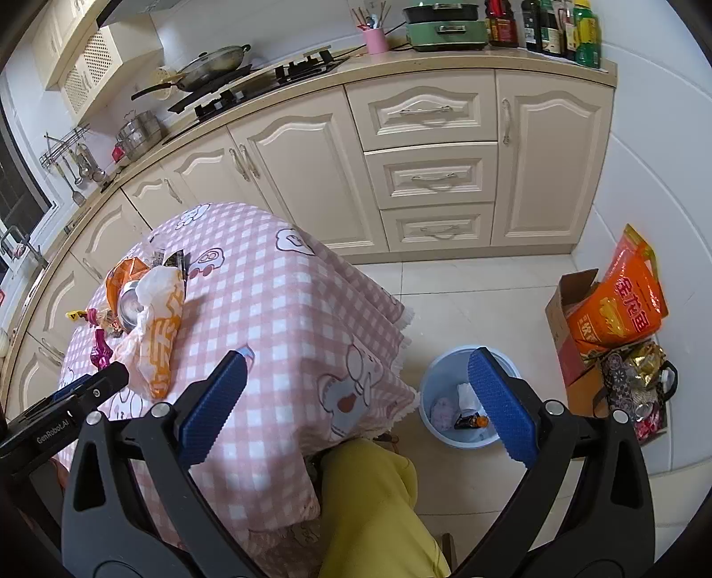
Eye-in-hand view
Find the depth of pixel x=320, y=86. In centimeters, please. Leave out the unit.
60.3
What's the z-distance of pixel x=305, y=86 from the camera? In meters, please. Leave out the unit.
0.603
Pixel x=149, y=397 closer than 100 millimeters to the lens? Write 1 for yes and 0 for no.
0
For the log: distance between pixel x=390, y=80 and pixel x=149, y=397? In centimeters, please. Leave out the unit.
77.8
